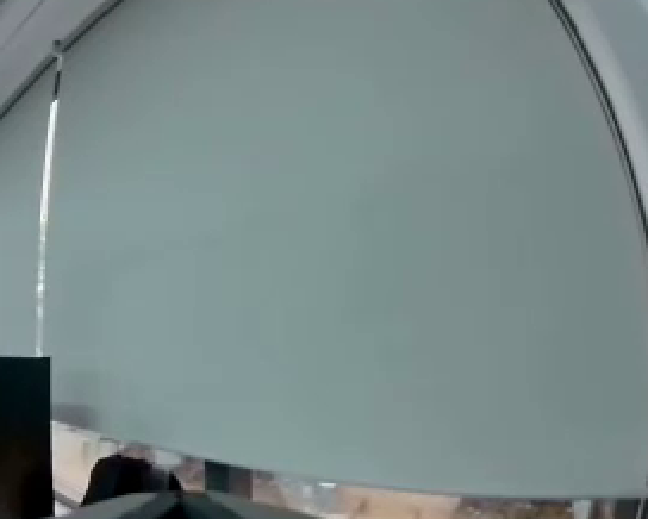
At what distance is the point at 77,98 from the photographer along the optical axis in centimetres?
122.9

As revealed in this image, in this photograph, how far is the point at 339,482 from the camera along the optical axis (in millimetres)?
647

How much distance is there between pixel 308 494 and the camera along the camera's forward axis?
99.6cm

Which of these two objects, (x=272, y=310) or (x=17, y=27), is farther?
(x=17, y=27)

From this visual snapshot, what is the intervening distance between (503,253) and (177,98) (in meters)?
0.939

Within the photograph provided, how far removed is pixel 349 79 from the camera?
32.39 inches

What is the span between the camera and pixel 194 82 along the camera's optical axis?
0.989 m

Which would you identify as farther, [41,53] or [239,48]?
[41,53]

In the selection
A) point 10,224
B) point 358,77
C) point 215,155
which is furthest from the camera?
point 10,224

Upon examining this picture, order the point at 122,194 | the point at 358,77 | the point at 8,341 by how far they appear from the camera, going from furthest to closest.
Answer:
the point at 8,341 → the point at 122,194 → the point at 358,77

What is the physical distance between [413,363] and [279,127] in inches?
23.29

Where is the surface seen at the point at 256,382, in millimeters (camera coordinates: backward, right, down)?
(-743, -136, 264)

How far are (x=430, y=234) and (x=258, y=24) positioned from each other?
29.30 inches

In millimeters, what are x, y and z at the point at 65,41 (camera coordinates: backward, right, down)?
(-1346, -1148, -1143)

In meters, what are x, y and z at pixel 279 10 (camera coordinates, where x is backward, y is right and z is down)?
(-0.934, -0.076, -0.692)

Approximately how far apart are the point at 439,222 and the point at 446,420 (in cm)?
34.9

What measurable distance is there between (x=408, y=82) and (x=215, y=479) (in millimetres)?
1005

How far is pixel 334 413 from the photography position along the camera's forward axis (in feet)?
2.234

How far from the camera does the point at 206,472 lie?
763 mm

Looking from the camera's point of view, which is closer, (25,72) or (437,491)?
(437,491)

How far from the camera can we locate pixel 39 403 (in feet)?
2.136

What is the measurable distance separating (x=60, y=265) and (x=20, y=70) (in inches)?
51.06

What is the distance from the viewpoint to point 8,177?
1.361 metres
